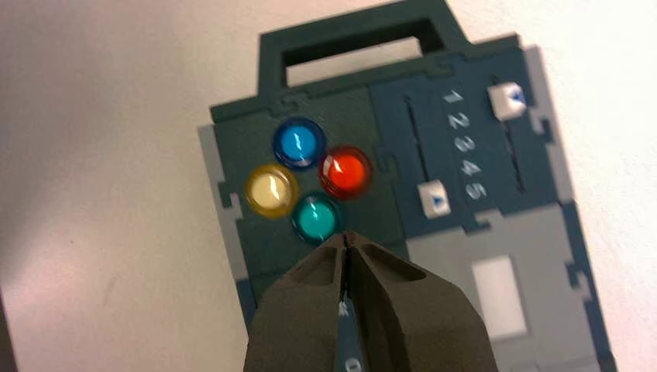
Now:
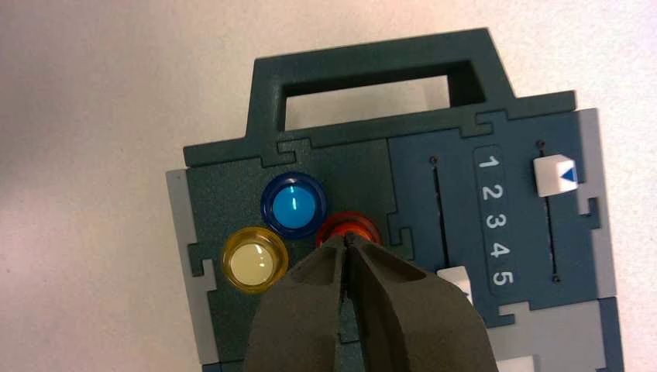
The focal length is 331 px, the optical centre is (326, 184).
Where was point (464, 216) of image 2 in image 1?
[437, 142]
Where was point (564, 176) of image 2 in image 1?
[514, 98]
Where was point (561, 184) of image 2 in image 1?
[510, 104]
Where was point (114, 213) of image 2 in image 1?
[152, 188]
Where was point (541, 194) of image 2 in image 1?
[499, 118]
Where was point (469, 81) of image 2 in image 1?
[433, 38]
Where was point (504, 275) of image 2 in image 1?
[475, 186]
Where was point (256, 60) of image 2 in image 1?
[261, 35]
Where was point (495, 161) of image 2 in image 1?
[458, 95]
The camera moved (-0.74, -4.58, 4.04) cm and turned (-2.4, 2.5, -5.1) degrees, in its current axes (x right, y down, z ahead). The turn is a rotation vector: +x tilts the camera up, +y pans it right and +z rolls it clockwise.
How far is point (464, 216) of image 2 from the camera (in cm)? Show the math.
Match in image 1: (437, 142)
Lens distortion: small
Without the rotation = (437, 142) rotated by (2.4, -2.5, 5.1) degrees = (426, 138)
Shift in y = 138 - 216 = -78 px
Pixels from centre = 138 - 184 = -46 px
Depth = (focal length × move down - pixels from centre × move ahead) / shift = (331 × (-4.58) - (-46) × 4.04) / (-78) = (-1515.98 - (-185.84)) / (-78) = -1330.14 / (-78) = 17.1 cm
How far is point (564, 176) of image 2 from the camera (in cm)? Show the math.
Match in image 1: (514, 98)
Lens distortion: small
Without the rotation = (514, 98) rotated by (2.4, -2.5, 5.1) degrees = (505, 102)
Shift in y = 102 - 176 = -74 px
Pixels from centre = 102 - 184 = -82 px
Depth = (focal length × move down - pixels from centre × move ahead) / shift = (331 × (-4.58) - (-82) × 4.04) / (-74) = (-1515.98 - (-331.28)) / (-74) = -1184.7 / (-74) = 16.0 cm
